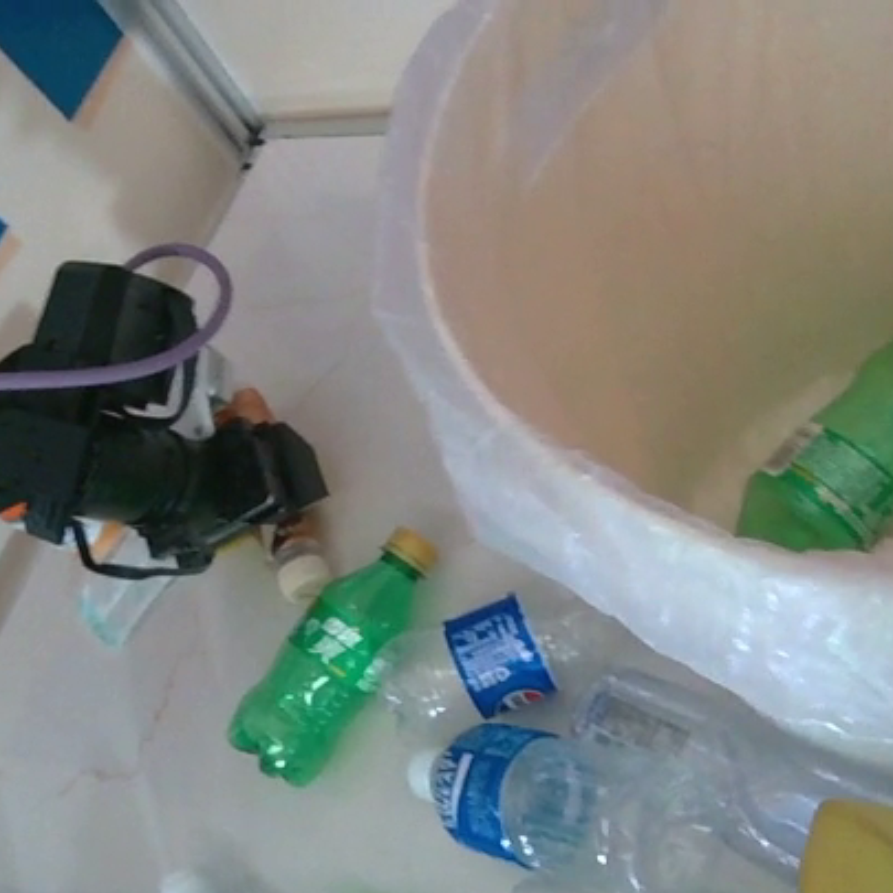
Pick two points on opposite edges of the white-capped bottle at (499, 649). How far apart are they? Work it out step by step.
True span ≈ 5.4 cm
Edge pixels: (483, 606), (522, 707)
Apparent span = sqrt((522 - 483)^2 + (707 - 606)^2) = 108 px
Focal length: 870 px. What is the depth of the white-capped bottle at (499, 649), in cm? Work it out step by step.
Depth = focal length * true span / apparent span = 870 * 5.4 / 108 = 43.5 cm
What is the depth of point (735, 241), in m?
0.368
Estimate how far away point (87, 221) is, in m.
0.768
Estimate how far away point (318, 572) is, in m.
0.549
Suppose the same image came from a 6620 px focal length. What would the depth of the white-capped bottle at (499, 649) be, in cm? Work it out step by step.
Depth = focal length * true span / apparent span = 6620 * 5.4 / 108 = 331.0 cm
